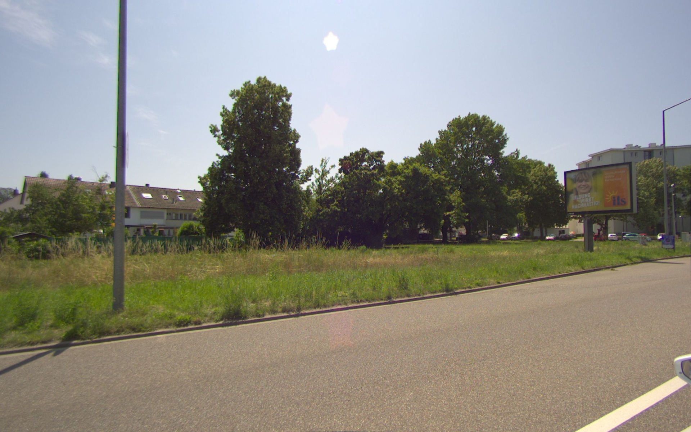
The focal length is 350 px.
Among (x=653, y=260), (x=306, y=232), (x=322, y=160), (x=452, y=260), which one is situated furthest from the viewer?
(x=322, y=160)

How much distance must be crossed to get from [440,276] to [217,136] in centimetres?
2685

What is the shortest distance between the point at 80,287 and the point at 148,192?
2358 inches

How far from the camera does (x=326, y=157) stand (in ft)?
159

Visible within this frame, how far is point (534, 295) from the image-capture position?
26.0ft

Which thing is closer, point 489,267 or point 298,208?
point 489,267

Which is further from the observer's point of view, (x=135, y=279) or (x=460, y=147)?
(x=460, y=147)

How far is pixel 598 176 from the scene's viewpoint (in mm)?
21652

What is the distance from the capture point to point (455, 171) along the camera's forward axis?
56845mm

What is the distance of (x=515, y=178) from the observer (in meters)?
57.7

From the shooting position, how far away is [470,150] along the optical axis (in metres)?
56.5

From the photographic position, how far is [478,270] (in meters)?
10.5

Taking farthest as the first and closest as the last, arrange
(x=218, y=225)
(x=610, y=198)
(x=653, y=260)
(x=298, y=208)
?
(x=298, y=208) > (x=218, y=225) > (x=610, y=198) > (x=653, y=260)

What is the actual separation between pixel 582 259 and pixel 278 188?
21856mm

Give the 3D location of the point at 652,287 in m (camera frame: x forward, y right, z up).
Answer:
(8.95, 7.68, -1.66)

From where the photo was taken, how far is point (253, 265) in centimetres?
1053

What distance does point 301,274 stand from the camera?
9450mm

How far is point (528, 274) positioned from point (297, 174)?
24.2 metres

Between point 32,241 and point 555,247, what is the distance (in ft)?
112

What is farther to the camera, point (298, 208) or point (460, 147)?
point (460, 147)

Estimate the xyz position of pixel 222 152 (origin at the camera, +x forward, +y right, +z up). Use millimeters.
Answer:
(31220, -11047, 5559)

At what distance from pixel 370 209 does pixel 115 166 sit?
105 feet

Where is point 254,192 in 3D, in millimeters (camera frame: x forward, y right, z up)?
(28426, -7503, 1986)
